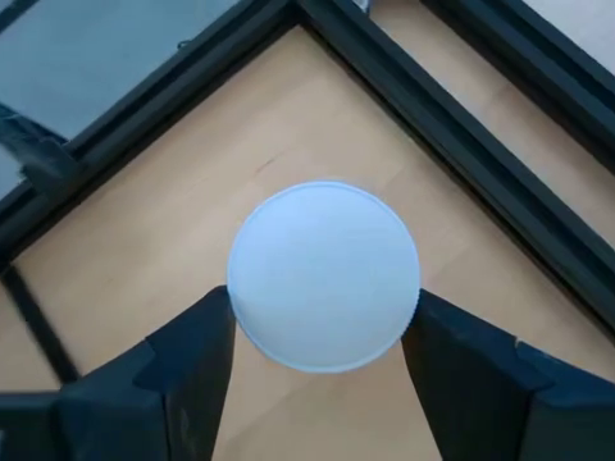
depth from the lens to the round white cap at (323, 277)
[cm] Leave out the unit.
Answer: 9.5
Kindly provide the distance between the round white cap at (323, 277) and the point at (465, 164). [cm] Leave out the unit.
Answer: 11.7
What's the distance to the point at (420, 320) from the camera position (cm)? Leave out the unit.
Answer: 9.7
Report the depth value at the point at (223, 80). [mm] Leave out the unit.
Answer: 221
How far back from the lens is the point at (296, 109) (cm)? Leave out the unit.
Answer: 21.7
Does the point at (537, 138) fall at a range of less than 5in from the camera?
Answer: no
